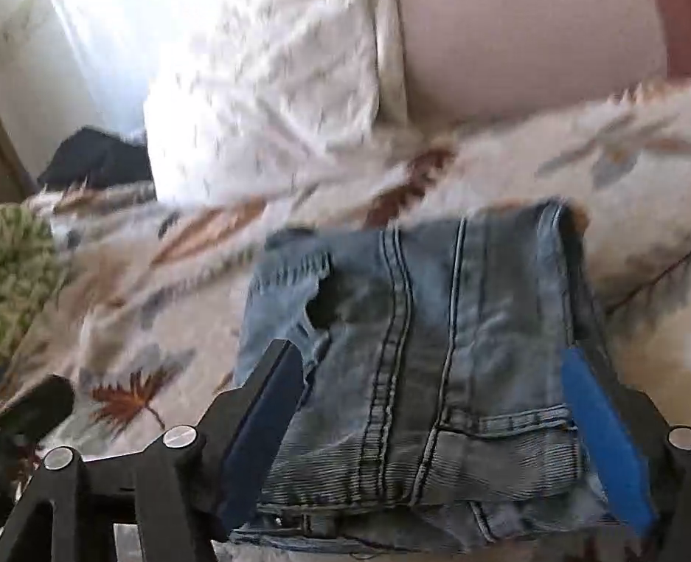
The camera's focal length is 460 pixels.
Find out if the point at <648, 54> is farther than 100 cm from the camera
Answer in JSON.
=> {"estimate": false}
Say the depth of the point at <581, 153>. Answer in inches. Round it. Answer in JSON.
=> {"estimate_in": 16}
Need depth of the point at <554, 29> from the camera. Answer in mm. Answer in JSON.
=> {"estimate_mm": 462}
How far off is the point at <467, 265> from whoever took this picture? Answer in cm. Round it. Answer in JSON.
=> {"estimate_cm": 26}
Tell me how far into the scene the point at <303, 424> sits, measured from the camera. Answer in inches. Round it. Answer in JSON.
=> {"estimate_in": 8}
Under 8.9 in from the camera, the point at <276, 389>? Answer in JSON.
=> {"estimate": true}
